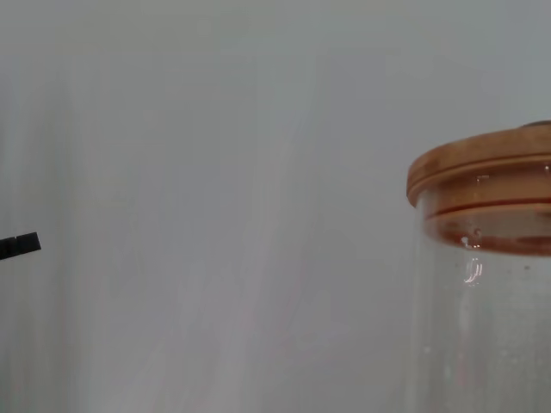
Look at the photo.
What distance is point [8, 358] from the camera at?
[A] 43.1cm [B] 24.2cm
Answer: A
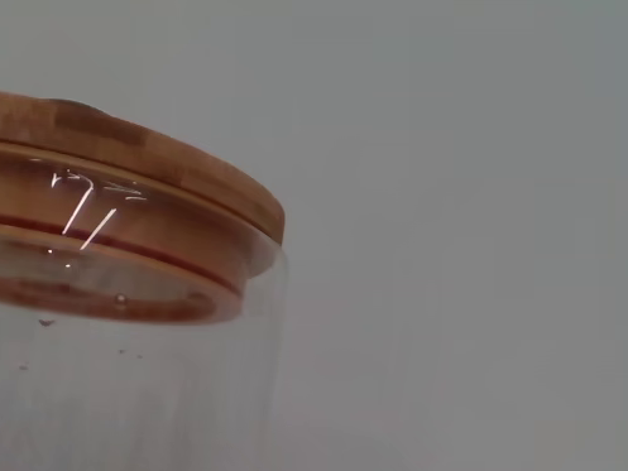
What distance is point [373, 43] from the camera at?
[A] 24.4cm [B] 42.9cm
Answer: B
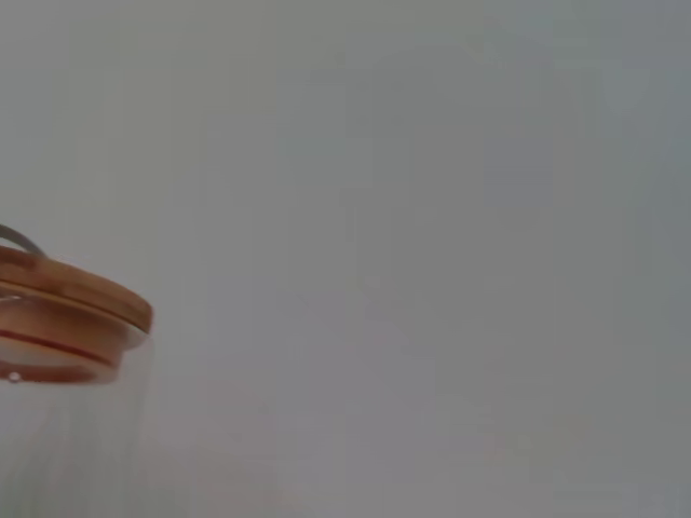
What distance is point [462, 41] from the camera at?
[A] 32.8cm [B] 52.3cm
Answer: B
